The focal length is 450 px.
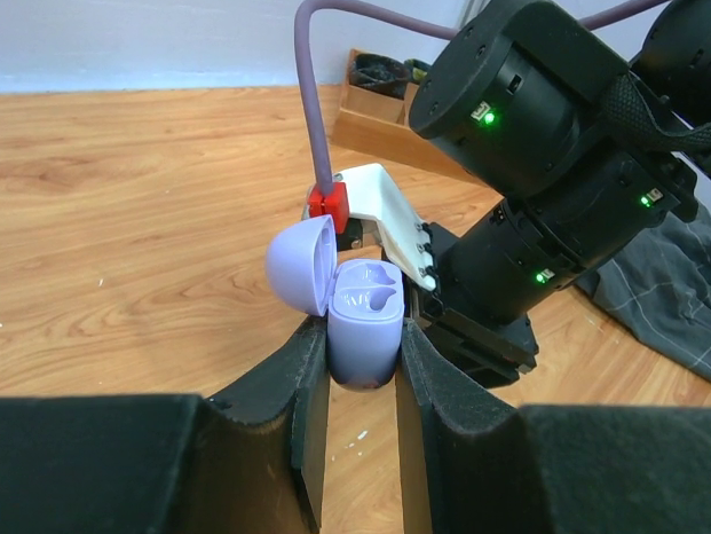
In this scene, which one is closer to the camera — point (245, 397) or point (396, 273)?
point (245, 397)

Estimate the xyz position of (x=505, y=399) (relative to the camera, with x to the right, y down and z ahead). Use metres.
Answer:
(0.119, 0.105, 0.350)

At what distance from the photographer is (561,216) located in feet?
0.67

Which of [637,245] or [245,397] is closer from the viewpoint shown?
[245,397]

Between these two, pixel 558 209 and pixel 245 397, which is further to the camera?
pixel 558 209

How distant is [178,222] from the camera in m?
0.40

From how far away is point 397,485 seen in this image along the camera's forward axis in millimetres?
278

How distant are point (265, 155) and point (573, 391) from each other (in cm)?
40.1

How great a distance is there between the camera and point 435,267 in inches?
9.47

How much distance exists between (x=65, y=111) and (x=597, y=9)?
77.2cm

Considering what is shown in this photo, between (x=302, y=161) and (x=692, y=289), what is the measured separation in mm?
456

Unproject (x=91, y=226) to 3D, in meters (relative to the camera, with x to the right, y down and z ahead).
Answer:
(-0.217, -0.033, 0.369)

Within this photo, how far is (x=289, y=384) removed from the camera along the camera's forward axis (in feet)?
0.29

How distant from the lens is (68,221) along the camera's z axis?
0.37 meters

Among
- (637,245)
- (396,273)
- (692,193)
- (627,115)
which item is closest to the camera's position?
(396,273)

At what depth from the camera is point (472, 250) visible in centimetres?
23.8

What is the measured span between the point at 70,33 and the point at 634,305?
2.228 ft

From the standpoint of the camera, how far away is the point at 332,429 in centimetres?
29.5

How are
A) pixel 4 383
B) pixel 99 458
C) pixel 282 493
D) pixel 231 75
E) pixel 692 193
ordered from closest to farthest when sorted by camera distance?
pixel 99 458
pixel 282 493
pixel 692 193
pixel 4 383
pixel 231 75

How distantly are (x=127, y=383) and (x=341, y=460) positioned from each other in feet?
0.47

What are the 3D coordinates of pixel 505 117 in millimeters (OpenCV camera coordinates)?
(57, -57, 169)

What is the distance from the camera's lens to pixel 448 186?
1.925ft

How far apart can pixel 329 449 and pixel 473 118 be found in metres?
0.22
